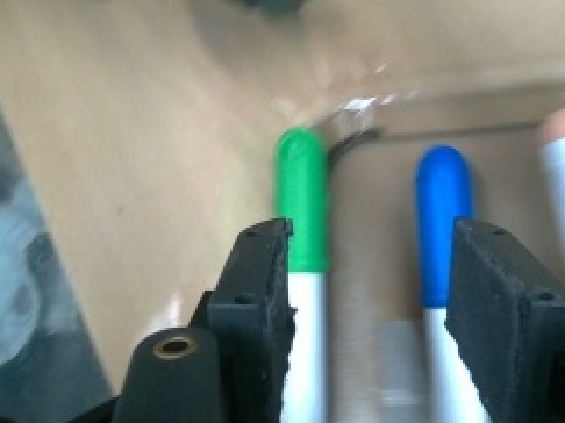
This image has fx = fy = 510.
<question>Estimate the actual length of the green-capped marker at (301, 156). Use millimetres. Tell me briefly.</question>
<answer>Somewhere around 47 mm.</answer>
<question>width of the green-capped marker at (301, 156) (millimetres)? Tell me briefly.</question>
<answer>Maybe 16 mm.</answer>
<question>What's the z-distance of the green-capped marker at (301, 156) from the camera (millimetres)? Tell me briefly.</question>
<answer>Maybe 162 mm.</answer>
